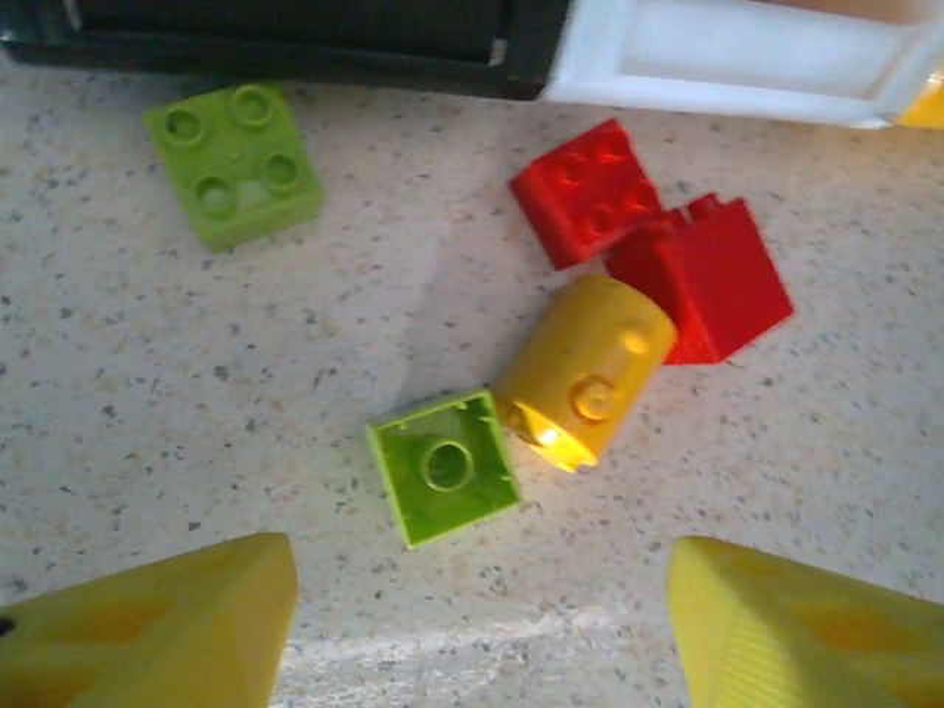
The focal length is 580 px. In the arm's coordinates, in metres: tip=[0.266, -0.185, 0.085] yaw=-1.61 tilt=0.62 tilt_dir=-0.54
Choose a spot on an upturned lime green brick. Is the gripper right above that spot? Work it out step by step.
Upturned lime green brick: at (444, 465)
Spot straight below the gripper: (405, 497)
Gap right in the image ≈ 0.010 m
Gap up in the image ≈ 0.008 m
Image right, in the arm's axes = (cos(yaw), sin(yaw)) = (cos(-1.61), sin(-1.61)) = (-0.039, -0.999)
Image up, in the arm's axes = (-sin(yaw), cos(yaw)) = (0.999, -0.039)
Move = gap right × image right + gap up × image up = 0.010 × (-0.039, -0.999) + 0.008 × (0.999, -0.039) = (0.008, -0.010) m
New position = tip + move = (0.266, -0.185) + (0.008, -0.010) = (0.274, -0.195) m
Distance to move = √(0.008² + (-0.010)²) = 0.013 m
Lined up (within 0.02 m)? 0.013 < 0.02, so yes
